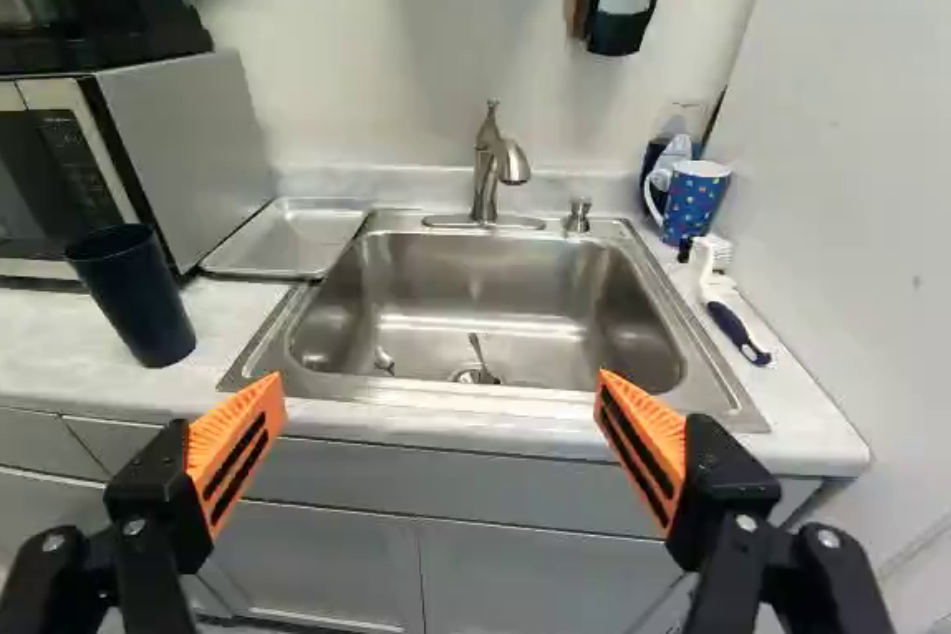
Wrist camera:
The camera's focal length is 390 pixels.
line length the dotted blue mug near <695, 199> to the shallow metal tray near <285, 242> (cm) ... 72.3
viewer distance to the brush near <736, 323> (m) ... 0.488
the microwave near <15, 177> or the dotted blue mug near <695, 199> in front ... microwave
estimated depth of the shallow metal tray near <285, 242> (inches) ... 29.3
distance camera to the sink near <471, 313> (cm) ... 81.9
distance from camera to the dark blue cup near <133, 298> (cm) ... 41.7
